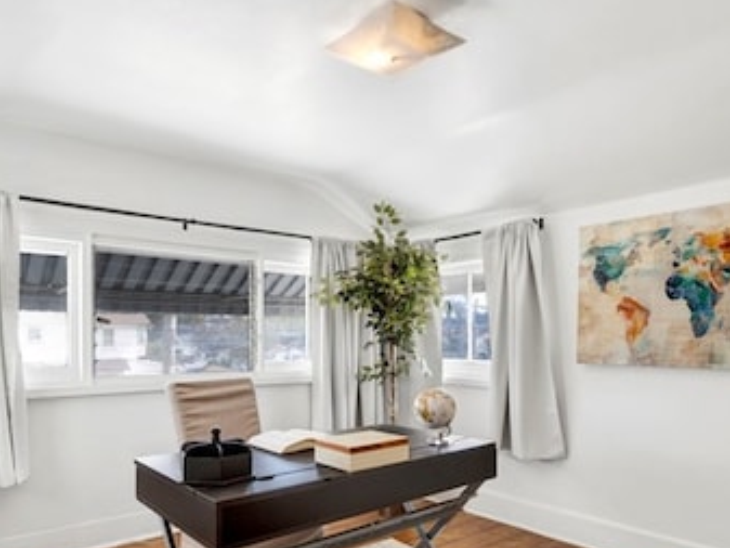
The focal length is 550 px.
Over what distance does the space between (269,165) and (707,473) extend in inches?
127

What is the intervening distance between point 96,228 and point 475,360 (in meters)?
2.85

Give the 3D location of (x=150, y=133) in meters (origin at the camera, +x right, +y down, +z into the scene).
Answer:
(-1.27, -0.80, 3.23)

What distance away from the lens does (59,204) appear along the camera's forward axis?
3116 millimetres

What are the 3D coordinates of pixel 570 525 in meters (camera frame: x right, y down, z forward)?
(1.29, 1.62, 3.52)

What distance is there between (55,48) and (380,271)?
6.89 ft

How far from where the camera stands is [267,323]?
4.17m

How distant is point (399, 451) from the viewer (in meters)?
1.92

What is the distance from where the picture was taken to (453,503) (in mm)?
2217

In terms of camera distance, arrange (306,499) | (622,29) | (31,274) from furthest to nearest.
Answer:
1. (31,274)
2. (622,29)
3. (306,499)

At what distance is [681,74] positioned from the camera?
2726mm

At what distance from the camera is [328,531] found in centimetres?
348

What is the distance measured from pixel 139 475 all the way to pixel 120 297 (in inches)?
75.1

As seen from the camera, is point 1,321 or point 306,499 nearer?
point 306,499

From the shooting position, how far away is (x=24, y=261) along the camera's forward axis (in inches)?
121

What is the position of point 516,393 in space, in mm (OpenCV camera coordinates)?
(986, 819, 3743)

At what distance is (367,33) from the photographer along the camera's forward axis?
7.20 ft

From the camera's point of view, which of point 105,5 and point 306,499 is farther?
point 105,5

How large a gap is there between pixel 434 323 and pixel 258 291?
4.70 ft

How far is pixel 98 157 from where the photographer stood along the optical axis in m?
3.34

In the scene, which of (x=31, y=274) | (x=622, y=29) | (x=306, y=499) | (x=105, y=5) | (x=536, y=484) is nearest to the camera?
(x=306, y=499)

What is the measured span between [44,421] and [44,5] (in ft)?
7.15

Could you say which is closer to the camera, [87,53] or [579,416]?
[87,53]
